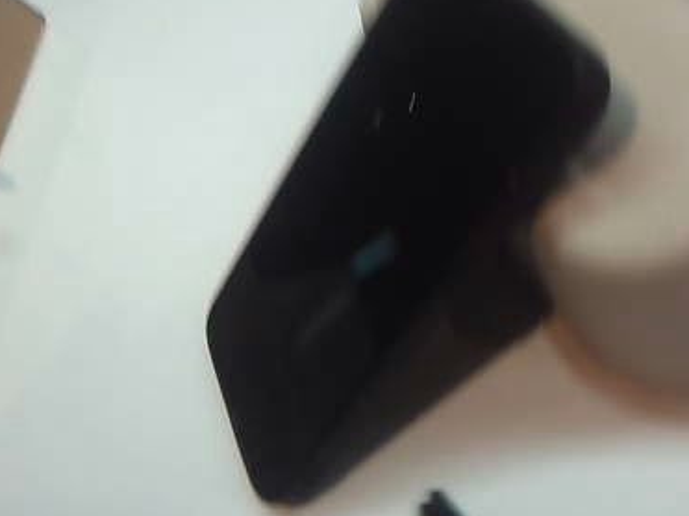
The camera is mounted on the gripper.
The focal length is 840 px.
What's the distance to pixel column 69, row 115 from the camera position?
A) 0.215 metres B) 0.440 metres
B) 0.440 metres
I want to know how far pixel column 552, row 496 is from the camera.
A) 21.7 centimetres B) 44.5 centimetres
A) 21.7 centimetres
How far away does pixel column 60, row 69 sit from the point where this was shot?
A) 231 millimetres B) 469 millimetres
B) 469 millimetres
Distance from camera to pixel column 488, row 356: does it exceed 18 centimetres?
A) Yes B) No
A) Yes
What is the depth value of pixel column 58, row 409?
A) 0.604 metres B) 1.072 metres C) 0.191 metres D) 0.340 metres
D) 0.340 metres
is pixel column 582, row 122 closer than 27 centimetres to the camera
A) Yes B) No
A) Yes
